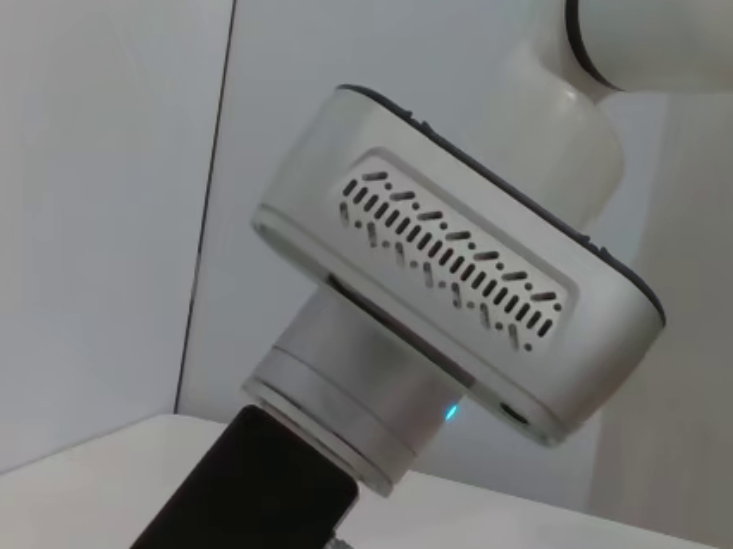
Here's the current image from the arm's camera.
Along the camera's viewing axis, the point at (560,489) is 35.7 in out.
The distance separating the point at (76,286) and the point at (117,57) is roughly 6.6 in.
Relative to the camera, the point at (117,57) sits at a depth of 30.0 in.
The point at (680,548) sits 32.0 in from the camera.
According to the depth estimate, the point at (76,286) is 30.4 in from the camera.
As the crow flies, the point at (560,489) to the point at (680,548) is 4.9 in.
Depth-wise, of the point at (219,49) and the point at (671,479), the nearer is the point at (219,49).
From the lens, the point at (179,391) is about 37.7 in away.
